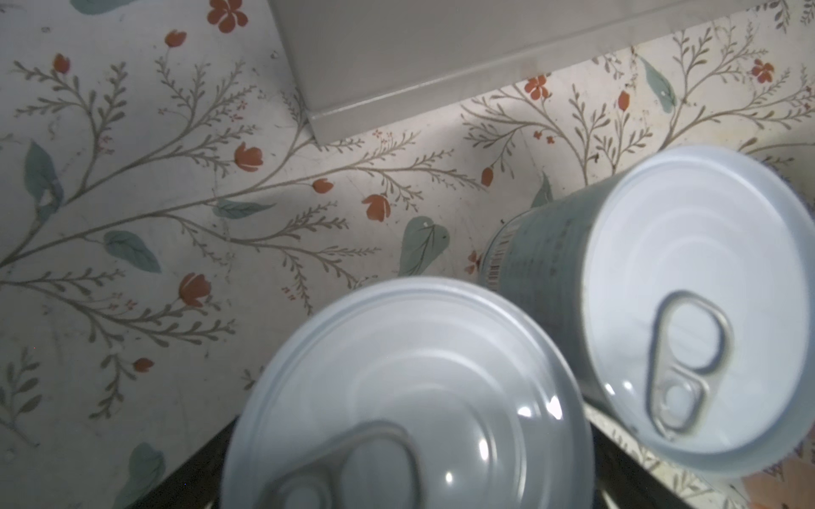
(1) I want to know how far the white-topped can located at [660, 269] is from the camera. (Unit: inches)
Solution: Its depth is about 3 inches.
(2) Tell me which way, left or right, the TCP should go for the white-topped can located at [660, 269].
Solution: Right, that's it.
(3) Which way, up or down in the wrist camera picture, should the jaws move so they point straight at the white-topped can located at [660, 269]?
Solution: Nudge it up.
